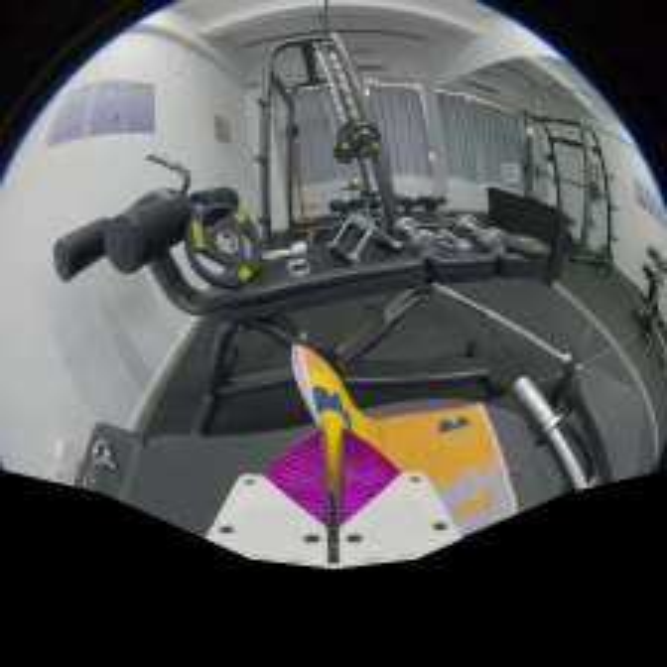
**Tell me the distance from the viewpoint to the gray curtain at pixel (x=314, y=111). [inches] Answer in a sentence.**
The z-distance from the camera to the gray curtain at pixel (x=314, y=111) is 120.0 inches.

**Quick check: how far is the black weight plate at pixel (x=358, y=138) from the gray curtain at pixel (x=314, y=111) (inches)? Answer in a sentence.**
The distance of the black weight plate at pixel (x=358, y=138) from the gray curtain at pixel (x=314, y=111) is about 110.1 inches.

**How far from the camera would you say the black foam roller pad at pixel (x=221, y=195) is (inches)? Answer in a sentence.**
In camera coordinates, the black foam roller pad at pixel (x=221, y=195) has a depth of 31.2 inches.

